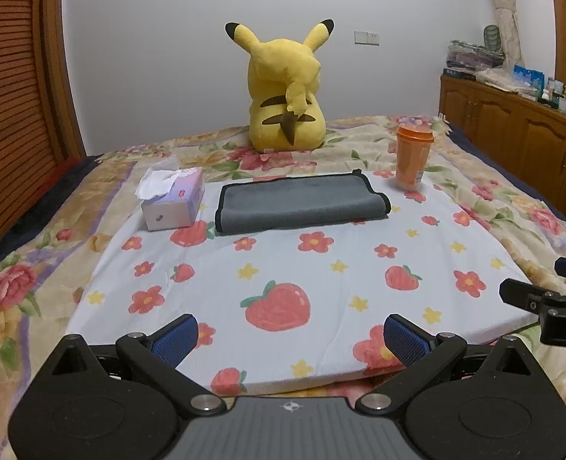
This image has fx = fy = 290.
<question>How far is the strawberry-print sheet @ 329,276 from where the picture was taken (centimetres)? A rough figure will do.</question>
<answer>37 centimetres.</answer>
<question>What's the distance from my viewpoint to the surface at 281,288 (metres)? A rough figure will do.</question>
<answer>0.36 metres.</answer>
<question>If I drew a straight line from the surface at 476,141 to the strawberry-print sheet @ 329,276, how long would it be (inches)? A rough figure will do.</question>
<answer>67 inches.</answer>
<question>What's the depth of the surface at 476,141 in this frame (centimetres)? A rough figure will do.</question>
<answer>145 centimetres.</answer>
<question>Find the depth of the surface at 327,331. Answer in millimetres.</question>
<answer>298 millimetres.</answer>
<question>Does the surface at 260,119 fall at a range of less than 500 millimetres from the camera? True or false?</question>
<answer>False.</answer>
